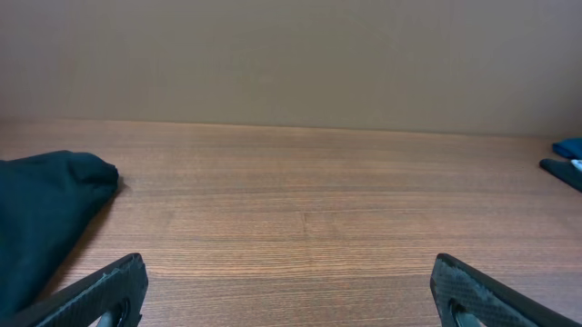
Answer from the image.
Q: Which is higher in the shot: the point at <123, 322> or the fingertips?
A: the fingertips
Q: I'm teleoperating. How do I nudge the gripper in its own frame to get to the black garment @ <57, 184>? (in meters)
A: left 0.264 meters, then down 0.094 meters, then forward 0.214 meters
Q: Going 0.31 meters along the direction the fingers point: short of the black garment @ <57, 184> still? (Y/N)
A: N
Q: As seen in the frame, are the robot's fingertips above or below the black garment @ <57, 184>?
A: below
